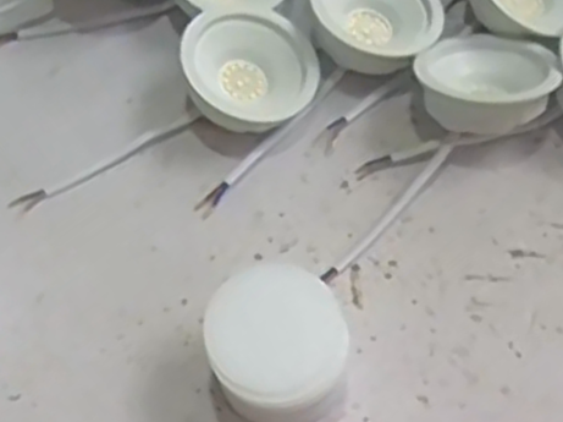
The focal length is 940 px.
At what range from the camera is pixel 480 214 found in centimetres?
47.7

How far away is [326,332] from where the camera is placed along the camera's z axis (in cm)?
40.4

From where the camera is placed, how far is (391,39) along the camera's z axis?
0.524 metres

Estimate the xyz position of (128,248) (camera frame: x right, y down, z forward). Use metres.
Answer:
(-0.078, 0.020, 0.477)

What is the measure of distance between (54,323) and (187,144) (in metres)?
0.119

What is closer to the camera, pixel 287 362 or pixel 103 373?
pixel 287 362

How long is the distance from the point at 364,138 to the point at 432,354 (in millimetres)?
124

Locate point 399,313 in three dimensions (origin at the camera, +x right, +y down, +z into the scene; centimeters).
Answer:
(5.8, 5.0, 45.4)

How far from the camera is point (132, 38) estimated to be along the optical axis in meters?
0.542

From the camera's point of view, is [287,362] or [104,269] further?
[104,269]

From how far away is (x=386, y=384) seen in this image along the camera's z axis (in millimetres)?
435

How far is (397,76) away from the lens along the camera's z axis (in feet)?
1.676

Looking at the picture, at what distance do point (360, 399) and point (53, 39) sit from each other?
27.3 cm

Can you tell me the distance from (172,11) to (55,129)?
98 millimetres

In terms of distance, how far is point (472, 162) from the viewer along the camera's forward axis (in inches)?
19.35

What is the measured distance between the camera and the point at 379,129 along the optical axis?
50.4 cm

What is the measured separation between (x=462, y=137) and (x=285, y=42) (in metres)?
0.107

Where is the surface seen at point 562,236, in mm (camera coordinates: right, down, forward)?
(140, 13, 469)

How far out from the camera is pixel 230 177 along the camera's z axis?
0.493 metres

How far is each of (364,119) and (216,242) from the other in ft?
0.344
